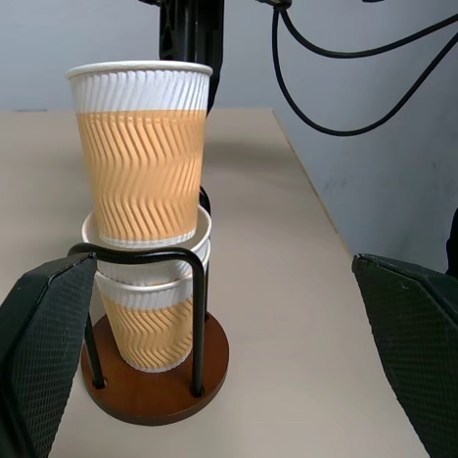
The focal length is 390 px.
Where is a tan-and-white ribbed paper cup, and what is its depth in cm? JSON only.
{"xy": [139, 110], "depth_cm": 16.0}
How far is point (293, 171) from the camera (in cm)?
49.9
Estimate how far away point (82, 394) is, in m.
0.255
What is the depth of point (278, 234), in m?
0.391
